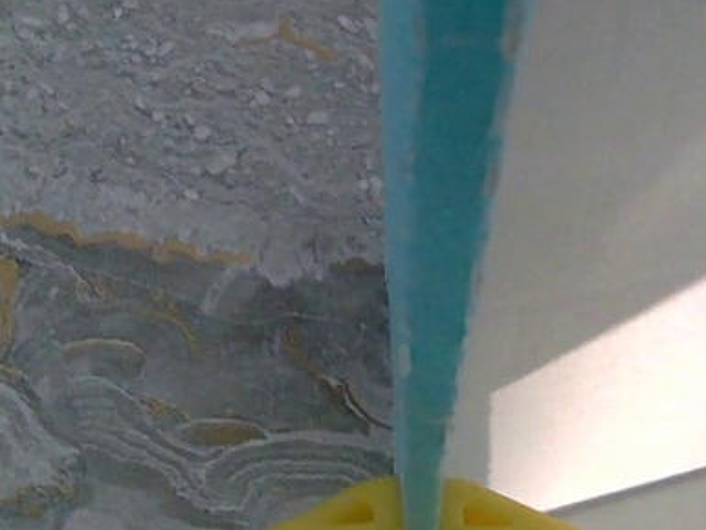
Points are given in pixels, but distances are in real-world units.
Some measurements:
Query: Distance, the spot at (107,393) to the spot at (46,59)? No need to be exact. Spell it out.
Result: Seven centimetres
Query: Judge whether the spot at (297,492) lies more than 10 centimetres away from the camera. Yes or no?
Result: Yes
Query: What's the camera depth reading for the spot at (637,367)? No need to be exact. Spell it out.
Result: Fourteen centimetres
Query: Determine whether the spot at (143,136) is located at a distance greater than 6.3 centimetres from the camera. Yes or no?
Result: Yes
Query: Please tell me the depth of the spot at (107,393) as seen from the camera. No need to be exact. Spell it out.
Result: Fifteen centimetres
Query: Depth reading at the spot at (272,202)? No need to be exact. Spell it out.
Result: Fifteen centimetres
Query: How far away from the viewer does the spot at (261,147) sit? No need to be exact. Spell it out.
Result: Fifteen centimetres
Query: distance camera the spot at (46,59)
No need to be exact. Spell it out.
Result: Fifteen centimetres
